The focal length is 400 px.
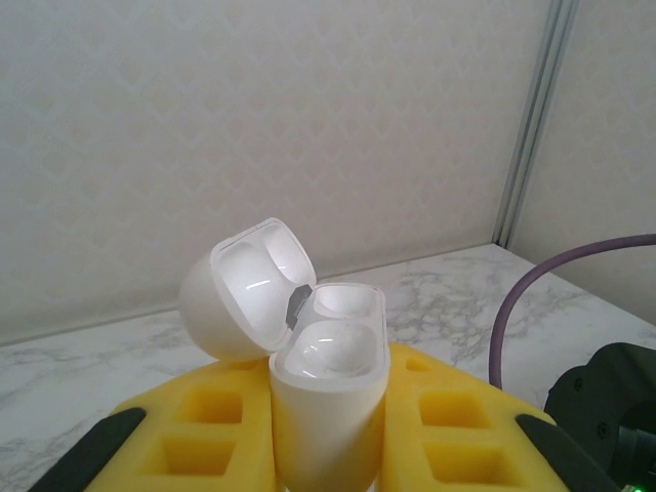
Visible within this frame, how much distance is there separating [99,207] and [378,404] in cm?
56.0

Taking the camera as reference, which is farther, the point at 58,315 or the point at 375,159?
the point at 375,159

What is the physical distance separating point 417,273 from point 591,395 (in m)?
0.588

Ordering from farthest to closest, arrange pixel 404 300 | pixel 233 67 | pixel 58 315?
1. pixel 404 300
2. pixel 58 315
3. pixel 233 67

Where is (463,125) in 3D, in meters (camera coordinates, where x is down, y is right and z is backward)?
(-0.230, 0.265, -0.767)

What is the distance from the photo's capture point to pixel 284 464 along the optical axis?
0.069m

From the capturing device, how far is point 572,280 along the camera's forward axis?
0.829 metres

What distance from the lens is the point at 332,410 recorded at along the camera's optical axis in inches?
2.45

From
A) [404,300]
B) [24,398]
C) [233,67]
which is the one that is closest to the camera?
[24,398]

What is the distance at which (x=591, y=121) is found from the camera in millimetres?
751

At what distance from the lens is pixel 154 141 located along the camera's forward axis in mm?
522

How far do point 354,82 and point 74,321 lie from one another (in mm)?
547

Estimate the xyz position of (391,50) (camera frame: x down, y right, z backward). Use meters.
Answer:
(-0.305, 0.102, -0.624)

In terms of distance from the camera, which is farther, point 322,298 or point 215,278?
point 322,298

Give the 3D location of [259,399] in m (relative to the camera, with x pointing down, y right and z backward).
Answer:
(0.025, -0.011, -0.065)

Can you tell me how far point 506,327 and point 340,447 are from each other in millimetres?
627

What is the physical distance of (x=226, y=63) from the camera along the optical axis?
520 mm

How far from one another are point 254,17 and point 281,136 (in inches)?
6.29

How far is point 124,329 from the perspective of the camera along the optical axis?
1.823ft

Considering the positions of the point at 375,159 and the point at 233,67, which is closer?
the point at 233,67

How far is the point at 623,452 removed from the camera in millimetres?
156

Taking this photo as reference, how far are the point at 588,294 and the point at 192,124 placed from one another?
0.737 m

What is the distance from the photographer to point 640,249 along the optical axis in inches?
28.07
